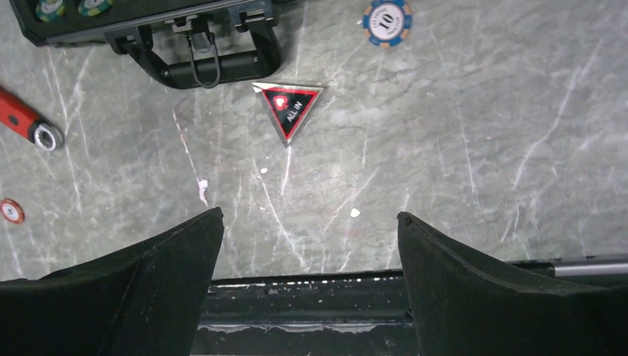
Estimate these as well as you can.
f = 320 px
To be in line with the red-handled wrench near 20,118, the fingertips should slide 35.0 centimetres to the left.
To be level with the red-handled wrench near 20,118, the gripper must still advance 21.2 centimetres.
